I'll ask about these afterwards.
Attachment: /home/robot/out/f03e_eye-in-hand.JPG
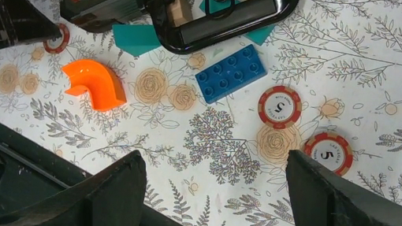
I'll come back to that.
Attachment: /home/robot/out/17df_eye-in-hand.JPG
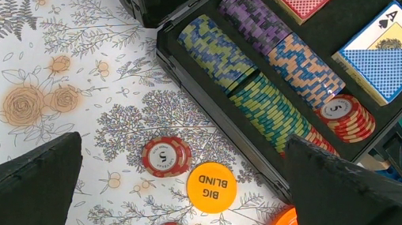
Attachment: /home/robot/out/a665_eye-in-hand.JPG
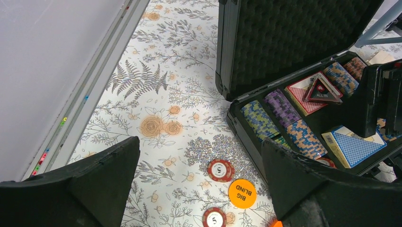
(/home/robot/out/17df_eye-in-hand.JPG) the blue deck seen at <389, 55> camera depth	317 mm
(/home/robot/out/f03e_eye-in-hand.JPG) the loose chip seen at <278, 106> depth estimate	311 mm
